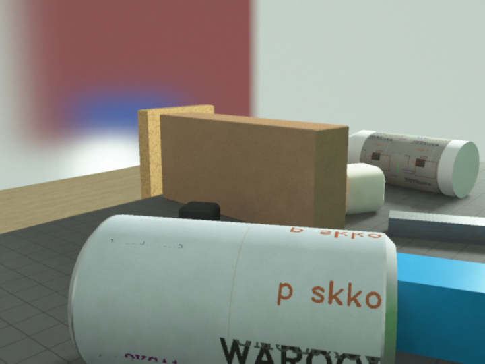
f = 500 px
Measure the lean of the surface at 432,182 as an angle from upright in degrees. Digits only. 27
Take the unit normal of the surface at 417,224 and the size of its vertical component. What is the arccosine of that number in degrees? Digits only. 90
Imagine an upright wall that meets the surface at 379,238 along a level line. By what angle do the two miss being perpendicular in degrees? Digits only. 2
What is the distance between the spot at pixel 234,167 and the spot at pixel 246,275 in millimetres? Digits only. 256
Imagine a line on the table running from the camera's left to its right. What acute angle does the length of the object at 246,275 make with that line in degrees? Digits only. 14
